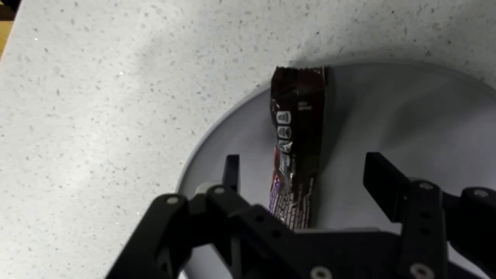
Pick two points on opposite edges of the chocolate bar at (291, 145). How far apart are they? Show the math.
True size ≈ 2.6 cm
Opposite edges: (275, 144), (321, 149)
Apparent size = sqrt((321 - 275)^2 + (149 - 144)^2) = 46 px
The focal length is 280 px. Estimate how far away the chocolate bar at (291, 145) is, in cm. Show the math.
Distance from the camera = focal length * true size / apparent size = 280 * 2.6 / 46 = 15.8 cm
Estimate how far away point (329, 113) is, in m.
0.185
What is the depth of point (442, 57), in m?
0.171
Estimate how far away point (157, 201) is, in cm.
11.2
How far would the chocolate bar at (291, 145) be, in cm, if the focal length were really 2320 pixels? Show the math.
Distance from the camera = focal length * true size / apparent size = 2320 * 2.6 / 46 = 131.1 cm
